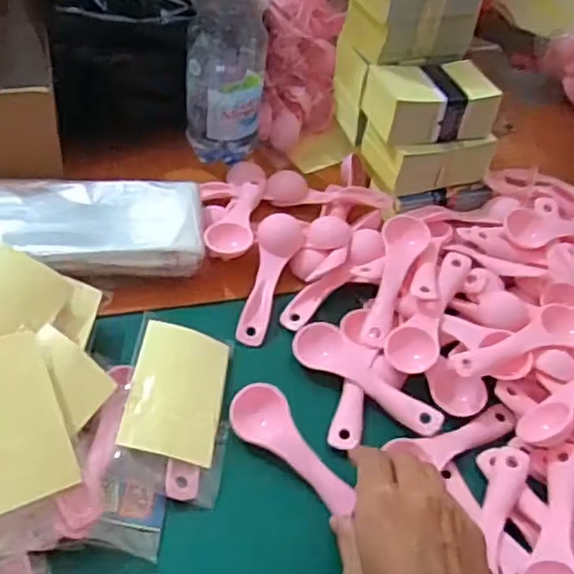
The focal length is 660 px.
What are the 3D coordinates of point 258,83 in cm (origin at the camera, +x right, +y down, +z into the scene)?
(-2.4, -16.9, 53.9)

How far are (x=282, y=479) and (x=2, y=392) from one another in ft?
0.57

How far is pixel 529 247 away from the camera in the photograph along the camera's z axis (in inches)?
20.60

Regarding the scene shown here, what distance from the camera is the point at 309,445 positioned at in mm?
430

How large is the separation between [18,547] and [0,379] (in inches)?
3.48

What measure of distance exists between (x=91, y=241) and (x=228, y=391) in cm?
14.2

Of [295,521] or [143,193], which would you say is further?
[143,193]

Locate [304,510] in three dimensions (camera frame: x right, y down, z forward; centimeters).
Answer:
(1.0, 13.5, 40.3)

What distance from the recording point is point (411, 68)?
0.55m

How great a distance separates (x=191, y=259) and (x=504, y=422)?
9.76 inches

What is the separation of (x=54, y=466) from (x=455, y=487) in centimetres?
24.4

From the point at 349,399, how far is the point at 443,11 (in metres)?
0.32

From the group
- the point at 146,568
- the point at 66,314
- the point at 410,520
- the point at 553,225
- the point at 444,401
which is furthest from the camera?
the point at 553,225

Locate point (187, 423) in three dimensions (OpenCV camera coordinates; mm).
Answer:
(-63, 86, 418)

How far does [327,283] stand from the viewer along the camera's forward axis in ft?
1.66

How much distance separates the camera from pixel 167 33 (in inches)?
21.46

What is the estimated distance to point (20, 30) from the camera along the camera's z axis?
65.8 centimetres

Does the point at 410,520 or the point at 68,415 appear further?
the point at 68,415

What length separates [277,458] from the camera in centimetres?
41.6

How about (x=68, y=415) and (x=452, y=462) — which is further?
(x=452, y=462)

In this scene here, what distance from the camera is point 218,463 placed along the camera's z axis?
41.2cm

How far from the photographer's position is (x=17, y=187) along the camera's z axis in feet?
1.62

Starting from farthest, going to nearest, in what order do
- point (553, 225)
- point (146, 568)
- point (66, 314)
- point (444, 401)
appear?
1. point (553, 225)
2. point (444, 401)
3. point (66, 314)
4. point (146, 568)
